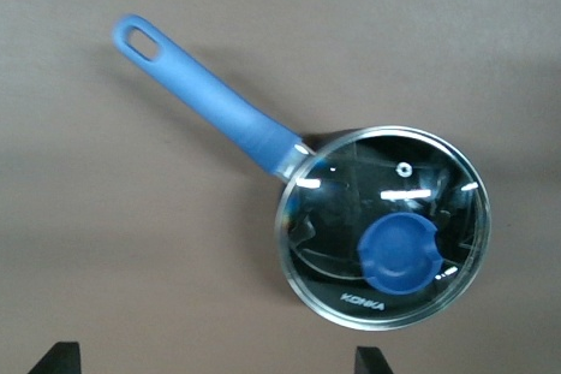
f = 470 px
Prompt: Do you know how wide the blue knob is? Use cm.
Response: 5.5

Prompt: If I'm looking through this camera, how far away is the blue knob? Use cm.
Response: 34.0

